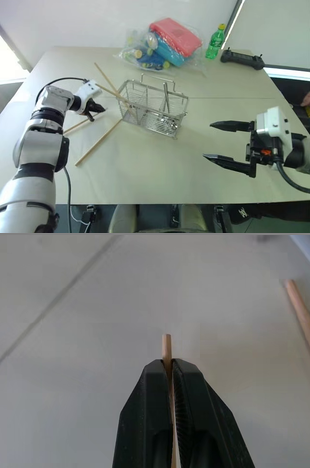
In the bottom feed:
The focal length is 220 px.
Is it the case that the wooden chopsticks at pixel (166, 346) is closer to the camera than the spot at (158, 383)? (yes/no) no
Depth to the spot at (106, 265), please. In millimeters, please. Close to 138 millimeters.
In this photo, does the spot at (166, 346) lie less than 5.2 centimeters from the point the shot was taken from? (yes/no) no
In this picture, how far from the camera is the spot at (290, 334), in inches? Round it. I'd say 5 inches.
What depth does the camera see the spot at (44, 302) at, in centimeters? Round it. Approximately 13 centimeters.
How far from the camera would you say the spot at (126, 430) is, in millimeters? I'd estimate 61 millimeters.
